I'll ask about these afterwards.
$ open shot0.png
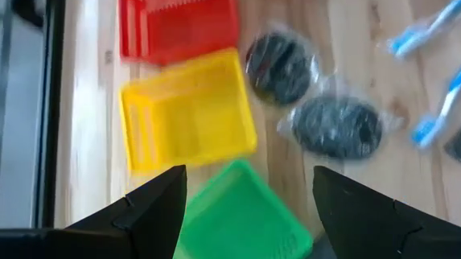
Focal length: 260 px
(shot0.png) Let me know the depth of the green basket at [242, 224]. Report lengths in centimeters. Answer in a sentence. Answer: It's about 31.5 cm away.
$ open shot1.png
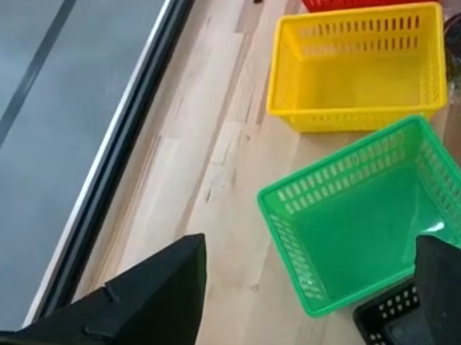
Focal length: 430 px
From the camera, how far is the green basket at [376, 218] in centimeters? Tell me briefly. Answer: Estimated at 36.9 cm.
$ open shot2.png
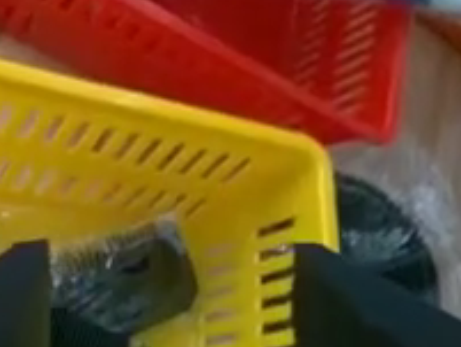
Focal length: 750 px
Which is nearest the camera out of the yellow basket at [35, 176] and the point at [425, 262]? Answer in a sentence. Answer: It looks like the yellow basket at [35, 176] is nearer.
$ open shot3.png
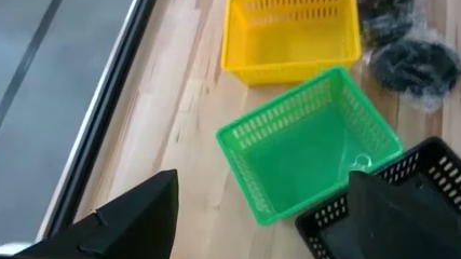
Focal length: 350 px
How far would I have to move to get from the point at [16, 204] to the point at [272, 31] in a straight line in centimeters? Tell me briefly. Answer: Somewhere around 148.2 cm.
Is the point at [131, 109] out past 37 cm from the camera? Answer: yes
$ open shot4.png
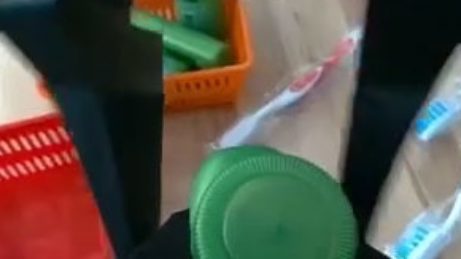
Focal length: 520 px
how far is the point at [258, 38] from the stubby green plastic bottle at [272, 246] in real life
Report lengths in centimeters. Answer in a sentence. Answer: My estimate is 37.5 cm.
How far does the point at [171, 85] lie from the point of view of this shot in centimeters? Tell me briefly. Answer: Roughly 36.9 cm from the viewpoint.
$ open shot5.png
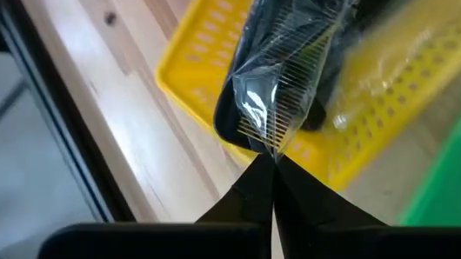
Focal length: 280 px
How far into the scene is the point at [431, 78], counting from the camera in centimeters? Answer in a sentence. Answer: That's 10.1 cm.
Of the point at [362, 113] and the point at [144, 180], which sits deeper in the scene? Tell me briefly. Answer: Farther: the point at [144, 180]
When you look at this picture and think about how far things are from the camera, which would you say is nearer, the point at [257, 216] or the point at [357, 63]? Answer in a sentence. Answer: The nearer one is the point at [257, 216].
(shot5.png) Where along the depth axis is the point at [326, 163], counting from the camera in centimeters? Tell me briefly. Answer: Somewhere near 14.3 cm.
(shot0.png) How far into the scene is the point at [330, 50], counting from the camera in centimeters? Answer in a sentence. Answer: The camera is 32.6 cm from the point at [330, 50].
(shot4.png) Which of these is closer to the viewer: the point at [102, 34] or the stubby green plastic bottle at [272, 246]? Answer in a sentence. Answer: The stubby green plastic bottle at [272, 246] is nearer.
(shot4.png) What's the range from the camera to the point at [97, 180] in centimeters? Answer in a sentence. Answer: The depth is 13.0 cm.
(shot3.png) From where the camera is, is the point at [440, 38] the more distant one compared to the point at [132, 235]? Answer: yes
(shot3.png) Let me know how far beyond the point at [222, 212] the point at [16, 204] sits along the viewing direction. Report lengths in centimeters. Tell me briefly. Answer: About 109.8 cm further away.
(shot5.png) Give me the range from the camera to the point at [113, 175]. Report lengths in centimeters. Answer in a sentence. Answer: It's roughly 27.1 cm from the lens.
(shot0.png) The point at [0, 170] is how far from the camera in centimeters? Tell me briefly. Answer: Estimated at 146.8 cm.
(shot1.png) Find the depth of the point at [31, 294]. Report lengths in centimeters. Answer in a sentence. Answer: The depth is 147.3 cm.
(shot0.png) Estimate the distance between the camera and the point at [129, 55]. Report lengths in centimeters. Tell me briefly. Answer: Depth: 33.3 cm.
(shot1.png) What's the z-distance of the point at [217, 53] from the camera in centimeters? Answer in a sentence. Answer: Its depth is about 50.9 cm.
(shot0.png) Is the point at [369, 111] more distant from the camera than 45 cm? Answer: no
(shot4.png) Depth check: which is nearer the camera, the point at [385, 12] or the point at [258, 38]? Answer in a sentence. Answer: The nearer one is the point at [385, 12].
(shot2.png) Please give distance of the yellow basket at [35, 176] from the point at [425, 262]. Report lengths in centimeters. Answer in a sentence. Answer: I'd say 14.6 cm.
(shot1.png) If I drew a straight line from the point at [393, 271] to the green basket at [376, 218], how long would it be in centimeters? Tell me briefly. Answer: roughly 4.9 cm
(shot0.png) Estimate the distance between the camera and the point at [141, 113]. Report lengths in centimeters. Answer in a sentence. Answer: Its depth is about 33.7 cm.
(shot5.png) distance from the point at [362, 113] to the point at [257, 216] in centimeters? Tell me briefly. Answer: Approximately 9.9 cm.
